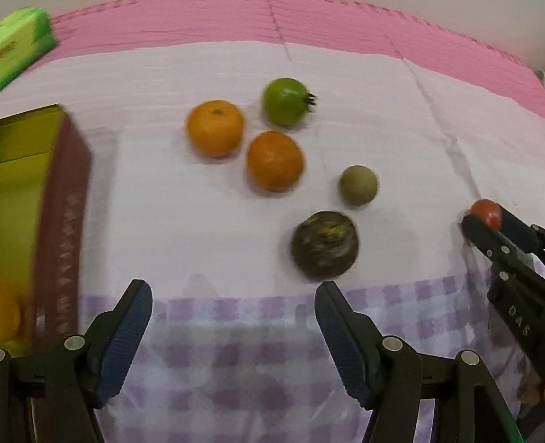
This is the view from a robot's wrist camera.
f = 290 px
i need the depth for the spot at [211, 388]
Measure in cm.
13.5 cm
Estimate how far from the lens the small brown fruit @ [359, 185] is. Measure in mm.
178 mm
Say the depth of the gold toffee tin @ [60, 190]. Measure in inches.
5.2 in
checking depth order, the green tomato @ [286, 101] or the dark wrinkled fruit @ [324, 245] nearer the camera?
the dark wrinkled fruit
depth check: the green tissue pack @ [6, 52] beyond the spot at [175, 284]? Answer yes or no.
yes
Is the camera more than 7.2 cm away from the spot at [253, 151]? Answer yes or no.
yes
